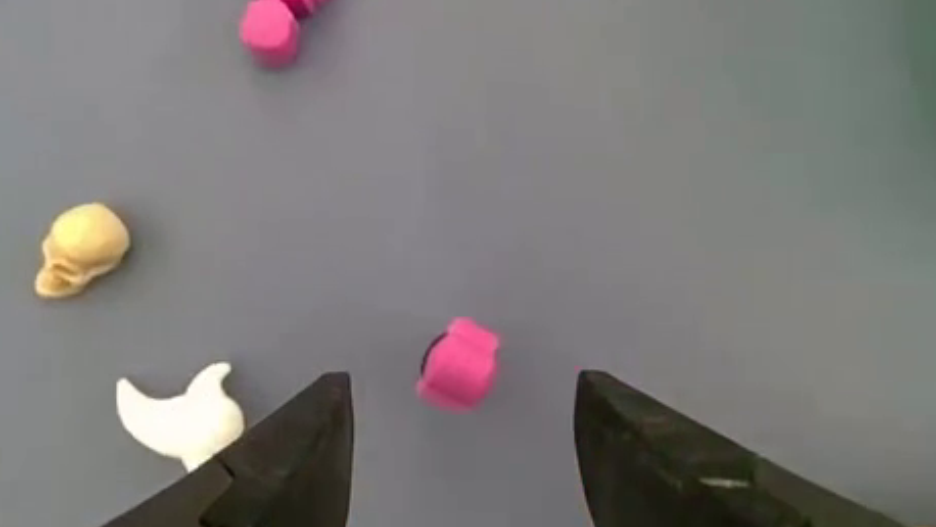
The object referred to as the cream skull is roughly 1 inch long.
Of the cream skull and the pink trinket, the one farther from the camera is the cream skull.
